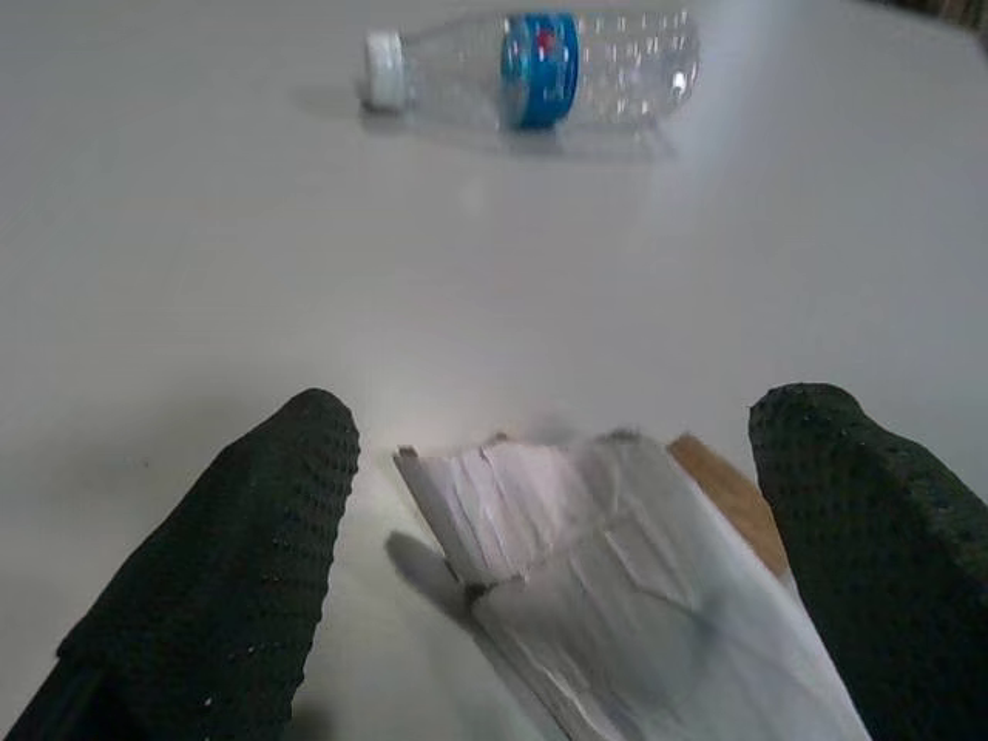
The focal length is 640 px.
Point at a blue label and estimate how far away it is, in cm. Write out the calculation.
Pixel: (541, 53)
Edges: (502, 71), (578, 71)
Size in the image = 578 − 502 = 76 px
Real size ≈ 3.2 cm
Distance = focal length × real size / size in the image = 640 × 3.2 / 76 = 26.9 cm
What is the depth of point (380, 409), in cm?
17.4
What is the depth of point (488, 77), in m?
0.28
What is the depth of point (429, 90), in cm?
27.5
